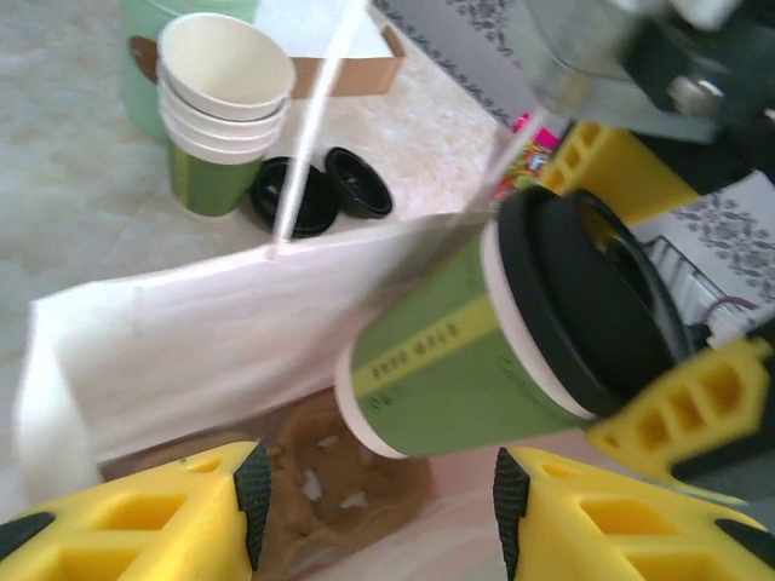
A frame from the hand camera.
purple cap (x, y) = purple cap not found
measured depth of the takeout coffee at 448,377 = 160 millimetres
